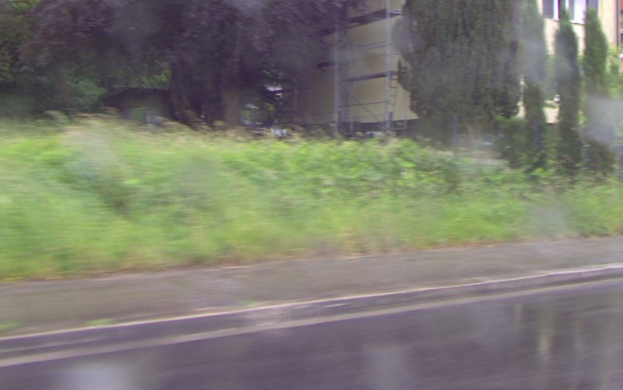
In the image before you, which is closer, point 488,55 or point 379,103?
point 488,55

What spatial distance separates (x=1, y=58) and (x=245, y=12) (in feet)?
84.3

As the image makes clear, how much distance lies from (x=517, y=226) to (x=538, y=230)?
371mm

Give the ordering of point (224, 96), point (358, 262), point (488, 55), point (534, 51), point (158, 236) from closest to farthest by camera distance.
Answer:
point (158, 236)
point (358, 262)
point (534, 51)
point (488, 55)
point (224, 96)

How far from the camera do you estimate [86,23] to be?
19.6 meters

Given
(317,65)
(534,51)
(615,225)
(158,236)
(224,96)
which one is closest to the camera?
(158,236)

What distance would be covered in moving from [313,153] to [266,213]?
16.6 ft

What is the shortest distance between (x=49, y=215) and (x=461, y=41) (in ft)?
49.7

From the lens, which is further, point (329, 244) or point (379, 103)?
point (379, 103)

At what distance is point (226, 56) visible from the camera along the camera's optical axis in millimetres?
24077

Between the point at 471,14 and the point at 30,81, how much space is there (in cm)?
3283

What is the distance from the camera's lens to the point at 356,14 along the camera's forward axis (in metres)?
24.4

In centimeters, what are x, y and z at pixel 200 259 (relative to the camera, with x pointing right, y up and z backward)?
(-125, -69, -760)

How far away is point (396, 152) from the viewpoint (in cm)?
1452

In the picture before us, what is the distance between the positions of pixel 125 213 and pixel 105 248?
203 cm

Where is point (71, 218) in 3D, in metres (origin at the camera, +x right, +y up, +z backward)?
(-2.63, -0.25, -7.25)

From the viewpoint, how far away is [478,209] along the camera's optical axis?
417 inches

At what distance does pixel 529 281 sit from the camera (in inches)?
299

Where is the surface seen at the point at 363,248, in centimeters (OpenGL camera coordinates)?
(65, -65, -878)

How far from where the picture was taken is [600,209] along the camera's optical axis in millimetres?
11900

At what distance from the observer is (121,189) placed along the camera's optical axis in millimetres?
9046

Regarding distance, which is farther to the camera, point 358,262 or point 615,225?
point 615,225

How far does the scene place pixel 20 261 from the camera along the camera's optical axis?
661cm
